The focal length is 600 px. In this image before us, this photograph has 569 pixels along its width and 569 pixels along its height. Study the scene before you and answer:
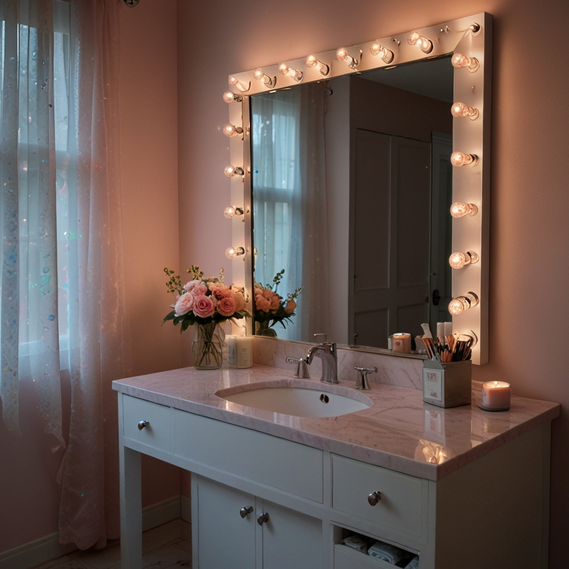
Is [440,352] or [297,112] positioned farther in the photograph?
[297,112]

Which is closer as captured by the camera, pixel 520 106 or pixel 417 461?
pixel 417 461

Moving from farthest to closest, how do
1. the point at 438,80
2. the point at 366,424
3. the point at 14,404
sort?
the point at 14,404
the point at 438,80
the point at 366,424

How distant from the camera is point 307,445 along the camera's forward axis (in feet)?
4.96

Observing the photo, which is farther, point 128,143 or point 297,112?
point 128,143

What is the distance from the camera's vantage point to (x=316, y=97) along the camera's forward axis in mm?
2155

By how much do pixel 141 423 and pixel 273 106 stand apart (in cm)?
127

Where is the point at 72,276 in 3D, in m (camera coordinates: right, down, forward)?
(-0.85, -0.03, 2.38)

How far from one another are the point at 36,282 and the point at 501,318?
1661mm

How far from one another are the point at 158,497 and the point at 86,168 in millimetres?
1524

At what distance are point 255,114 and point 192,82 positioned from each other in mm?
502

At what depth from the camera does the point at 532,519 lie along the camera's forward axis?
166 centimetres

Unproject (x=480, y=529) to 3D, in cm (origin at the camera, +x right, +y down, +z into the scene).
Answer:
(47, 59, 144)

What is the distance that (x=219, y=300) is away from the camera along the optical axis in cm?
227

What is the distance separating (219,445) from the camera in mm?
1757

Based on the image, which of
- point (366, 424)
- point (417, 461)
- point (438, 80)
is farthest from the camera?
point (438, 80)

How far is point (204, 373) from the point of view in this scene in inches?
88.1

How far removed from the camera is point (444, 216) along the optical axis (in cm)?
184

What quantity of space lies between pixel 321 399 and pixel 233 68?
1433mm

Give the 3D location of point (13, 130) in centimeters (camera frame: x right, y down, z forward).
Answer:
(-98, -56, 217)

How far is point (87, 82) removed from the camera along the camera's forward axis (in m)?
2.38

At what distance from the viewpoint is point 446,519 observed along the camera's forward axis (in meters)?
1.31

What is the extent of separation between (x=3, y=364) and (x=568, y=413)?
1881 millimetres
